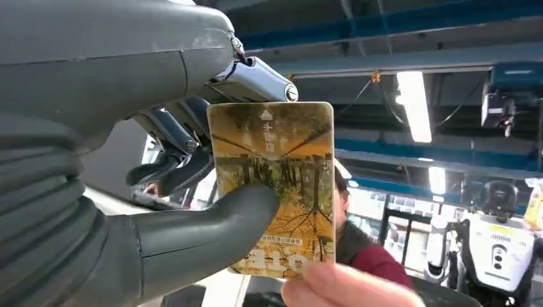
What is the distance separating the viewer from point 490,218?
1.555 metres
